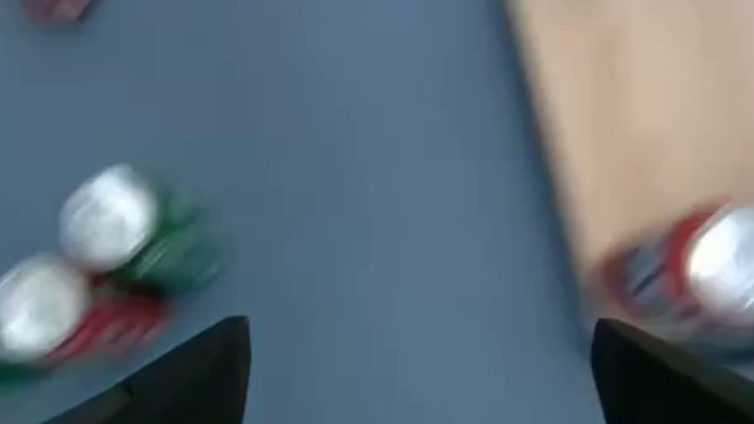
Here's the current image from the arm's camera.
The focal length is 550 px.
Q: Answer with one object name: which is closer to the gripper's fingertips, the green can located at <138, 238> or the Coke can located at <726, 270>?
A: Coke can
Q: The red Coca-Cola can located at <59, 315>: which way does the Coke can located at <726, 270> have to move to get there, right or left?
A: left
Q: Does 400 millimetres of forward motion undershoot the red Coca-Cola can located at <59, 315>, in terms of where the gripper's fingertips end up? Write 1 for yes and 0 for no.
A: 0
